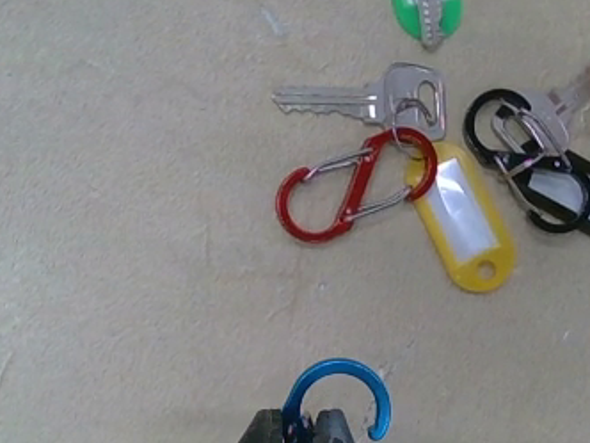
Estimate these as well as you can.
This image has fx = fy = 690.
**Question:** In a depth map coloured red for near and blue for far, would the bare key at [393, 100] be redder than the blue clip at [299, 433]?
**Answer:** No

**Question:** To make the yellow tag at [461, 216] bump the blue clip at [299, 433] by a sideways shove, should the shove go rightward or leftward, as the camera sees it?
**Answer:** Leftward

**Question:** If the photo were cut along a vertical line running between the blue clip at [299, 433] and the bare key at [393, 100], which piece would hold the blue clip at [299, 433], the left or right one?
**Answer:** Left

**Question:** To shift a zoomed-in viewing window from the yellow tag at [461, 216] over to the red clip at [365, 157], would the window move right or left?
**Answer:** Left

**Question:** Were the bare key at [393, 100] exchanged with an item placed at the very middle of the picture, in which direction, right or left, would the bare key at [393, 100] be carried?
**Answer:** Left

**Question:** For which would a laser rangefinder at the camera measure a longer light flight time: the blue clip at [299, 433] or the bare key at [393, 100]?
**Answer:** The bare key

